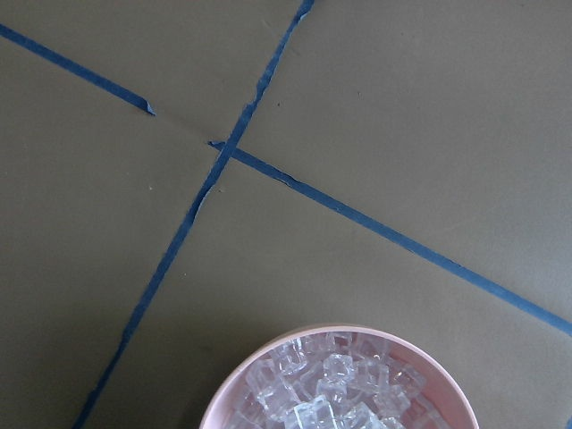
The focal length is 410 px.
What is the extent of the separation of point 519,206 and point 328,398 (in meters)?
0.245

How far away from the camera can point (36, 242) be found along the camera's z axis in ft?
1.246

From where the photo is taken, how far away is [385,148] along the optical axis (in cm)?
38.1

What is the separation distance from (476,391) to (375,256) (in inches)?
6.21

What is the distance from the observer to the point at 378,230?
38.2 centimetres

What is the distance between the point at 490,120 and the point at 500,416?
0.903 feet

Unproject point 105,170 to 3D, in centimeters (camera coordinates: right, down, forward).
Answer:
(-16.7, -3.9, 38.0)

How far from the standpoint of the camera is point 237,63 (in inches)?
14.93

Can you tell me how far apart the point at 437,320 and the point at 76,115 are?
1.254ft

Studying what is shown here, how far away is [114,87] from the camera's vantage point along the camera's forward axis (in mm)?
379

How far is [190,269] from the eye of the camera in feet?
1.250

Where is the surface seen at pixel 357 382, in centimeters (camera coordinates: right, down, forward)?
(5.5, 13.3, 32.5)

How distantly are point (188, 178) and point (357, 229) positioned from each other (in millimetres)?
163

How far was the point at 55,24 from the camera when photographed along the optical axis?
37.8 centimetres

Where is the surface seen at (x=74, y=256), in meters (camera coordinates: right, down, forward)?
(-0.196, 0.039, 0.380)

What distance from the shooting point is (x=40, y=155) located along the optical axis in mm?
379

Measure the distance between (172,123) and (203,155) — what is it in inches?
1.57

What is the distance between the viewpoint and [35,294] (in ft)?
1.248
